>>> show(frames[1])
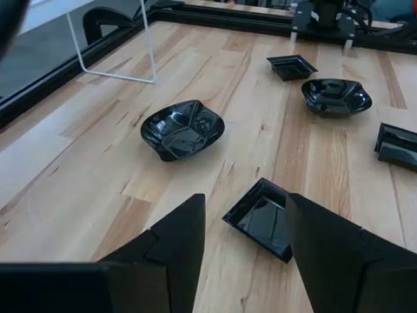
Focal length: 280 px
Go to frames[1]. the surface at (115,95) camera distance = 40.5 centimetres.
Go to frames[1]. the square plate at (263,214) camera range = 24.6 centimetres.
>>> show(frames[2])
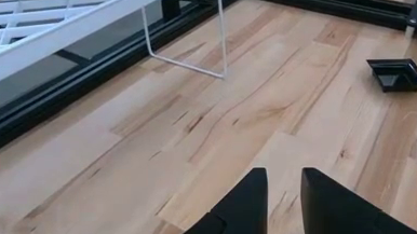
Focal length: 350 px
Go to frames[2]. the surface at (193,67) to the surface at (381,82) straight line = 24.5 centimetres.
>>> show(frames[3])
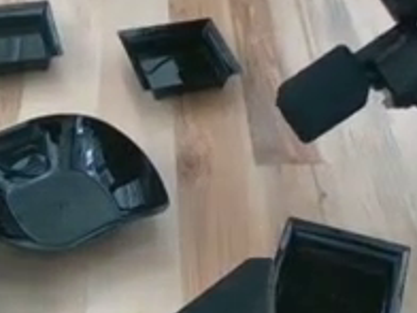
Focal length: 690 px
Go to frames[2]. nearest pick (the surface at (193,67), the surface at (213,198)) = The surface at (213,198).
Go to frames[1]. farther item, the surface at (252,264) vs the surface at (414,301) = The surface at (252,264).
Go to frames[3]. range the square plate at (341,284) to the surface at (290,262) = 2.7 centimetres.
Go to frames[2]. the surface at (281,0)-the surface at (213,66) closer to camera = The surface at (213,66).
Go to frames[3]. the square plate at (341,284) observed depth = 32.4 centimetres.
